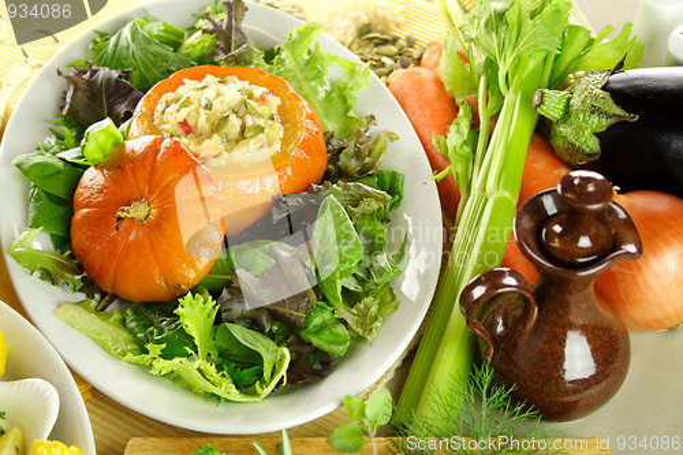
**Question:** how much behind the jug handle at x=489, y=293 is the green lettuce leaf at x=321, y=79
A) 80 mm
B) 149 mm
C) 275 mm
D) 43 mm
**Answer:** B

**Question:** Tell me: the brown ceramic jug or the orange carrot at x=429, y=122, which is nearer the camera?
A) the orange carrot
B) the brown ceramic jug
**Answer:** B

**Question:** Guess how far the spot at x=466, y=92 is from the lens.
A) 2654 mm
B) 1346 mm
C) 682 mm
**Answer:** C

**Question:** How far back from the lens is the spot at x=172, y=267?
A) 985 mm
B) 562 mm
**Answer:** B

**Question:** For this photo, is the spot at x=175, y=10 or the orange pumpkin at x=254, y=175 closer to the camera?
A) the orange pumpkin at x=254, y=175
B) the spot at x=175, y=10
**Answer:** A

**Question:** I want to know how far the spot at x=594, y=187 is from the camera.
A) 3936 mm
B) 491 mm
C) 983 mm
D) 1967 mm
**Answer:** B

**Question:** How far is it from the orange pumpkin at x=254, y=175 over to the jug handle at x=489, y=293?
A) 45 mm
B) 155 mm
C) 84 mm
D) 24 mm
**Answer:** B

